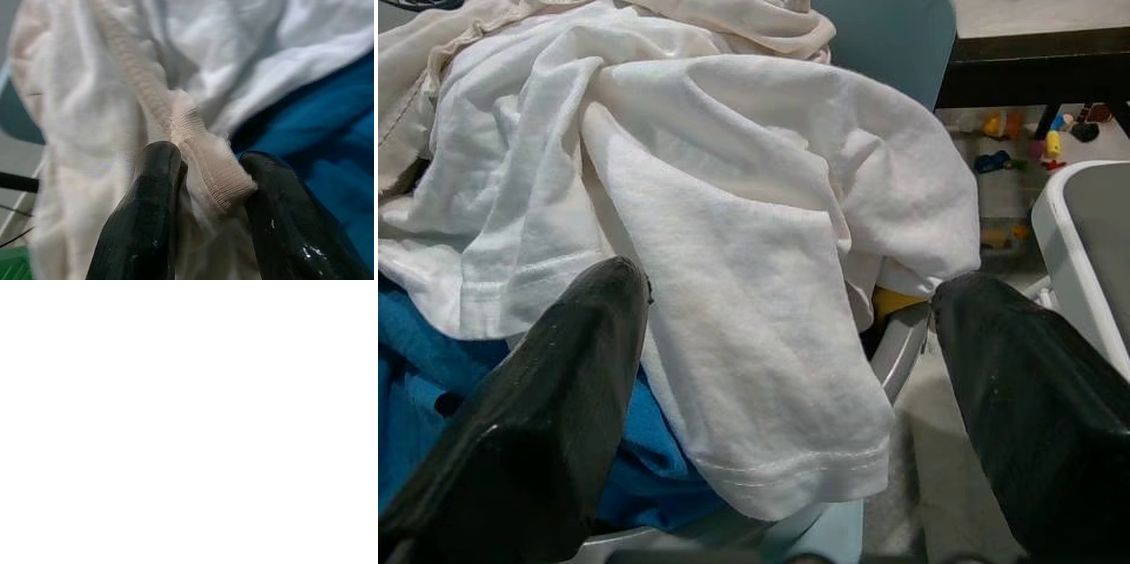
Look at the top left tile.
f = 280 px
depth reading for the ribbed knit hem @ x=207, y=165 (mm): 83
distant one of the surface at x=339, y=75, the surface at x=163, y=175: surface at x=339, y=75
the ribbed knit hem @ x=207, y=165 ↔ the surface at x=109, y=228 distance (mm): 33
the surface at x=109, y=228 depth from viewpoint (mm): 64
